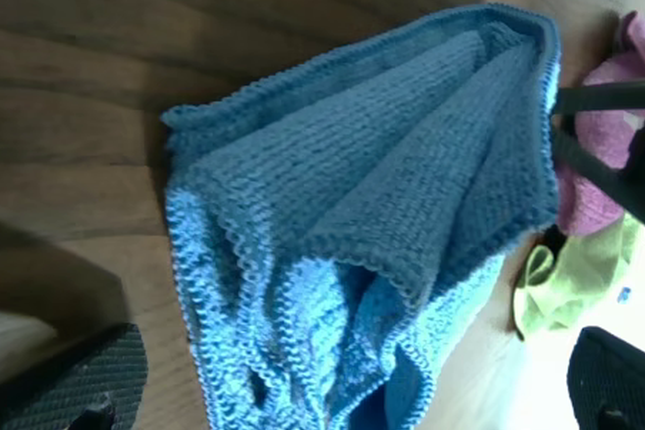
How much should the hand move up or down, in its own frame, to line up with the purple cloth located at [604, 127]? Down 1.6 in.
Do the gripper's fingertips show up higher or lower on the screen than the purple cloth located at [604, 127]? Lower.
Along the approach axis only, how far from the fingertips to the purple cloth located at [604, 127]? 10.1 in.
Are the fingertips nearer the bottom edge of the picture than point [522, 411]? No.
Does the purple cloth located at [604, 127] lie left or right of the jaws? Right.
